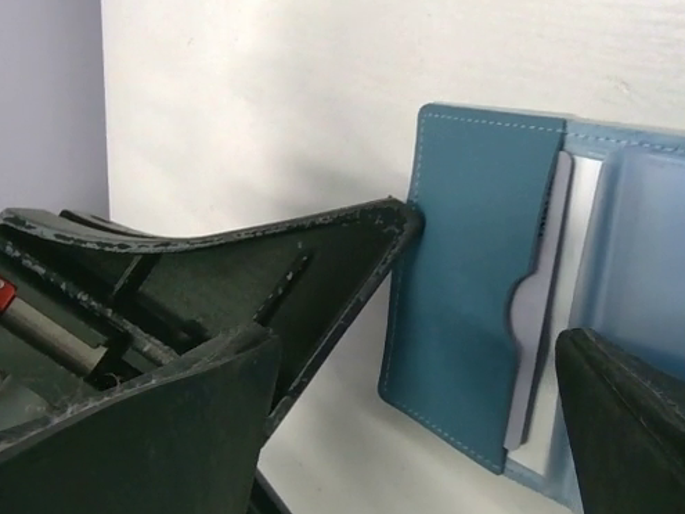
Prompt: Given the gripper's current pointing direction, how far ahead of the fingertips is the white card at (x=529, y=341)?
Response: about 1.3 cm

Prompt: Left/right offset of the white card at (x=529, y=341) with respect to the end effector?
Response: 3.3 cm right

